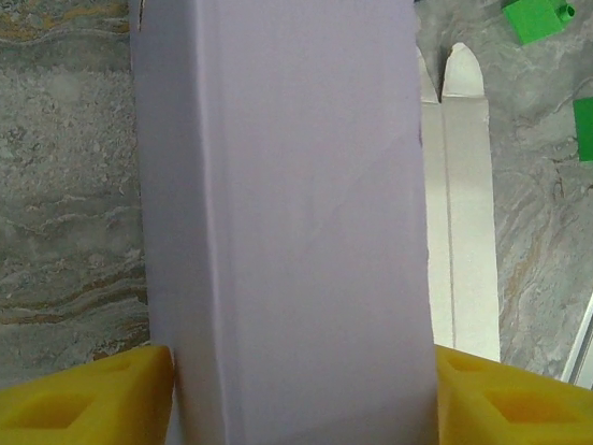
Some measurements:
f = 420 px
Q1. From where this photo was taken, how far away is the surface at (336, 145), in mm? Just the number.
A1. 66

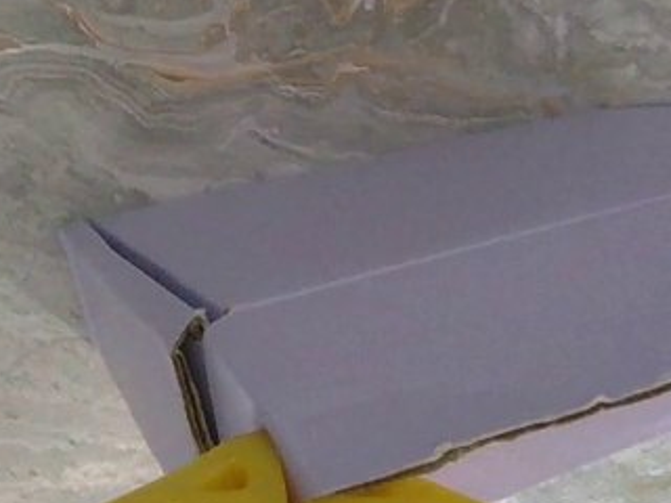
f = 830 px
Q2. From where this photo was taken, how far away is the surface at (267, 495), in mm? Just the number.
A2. 77

